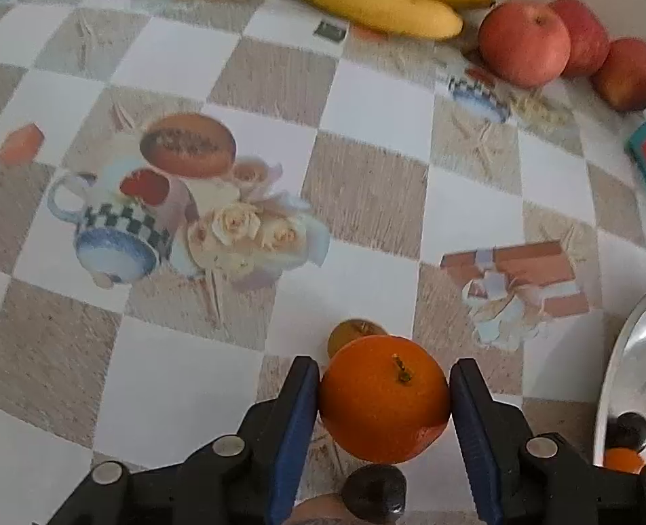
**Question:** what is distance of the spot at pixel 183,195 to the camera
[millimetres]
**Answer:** 196

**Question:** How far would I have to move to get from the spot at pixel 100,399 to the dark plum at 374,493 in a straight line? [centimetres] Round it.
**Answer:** 12

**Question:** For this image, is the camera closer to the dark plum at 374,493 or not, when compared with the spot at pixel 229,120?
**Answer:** yes

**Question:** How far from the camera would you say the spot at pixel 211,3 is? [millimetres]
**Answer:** 248

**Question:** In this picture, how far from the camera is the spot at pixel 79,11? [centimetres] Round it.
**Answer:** 22

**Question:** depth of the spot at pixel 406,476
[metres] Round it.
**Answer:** 0.17

